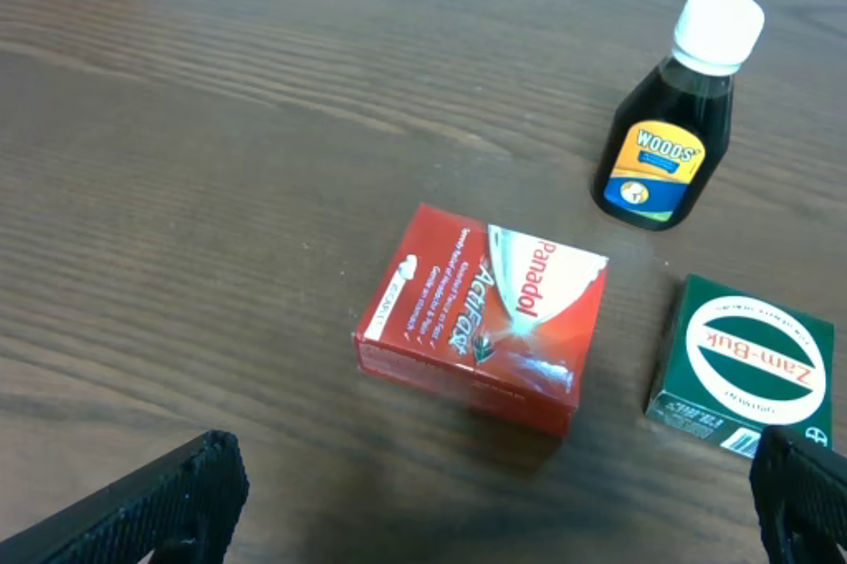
- Would the centre of the photo get closer to the green Zam-Buk box seen at (x=743, y=379) if the green Zam-Buk box seen at (x=743, y=379) were nudged slightly rightward?
- No.
- Is it true that the bottle seen at (x=670, y=131) is anywhere but the left half of the image?
- Yes.
- From which side should air be blown at the smooth white cap seen at (x=722, y=17) to move it toward the photo's middle, left or right?
- Right.
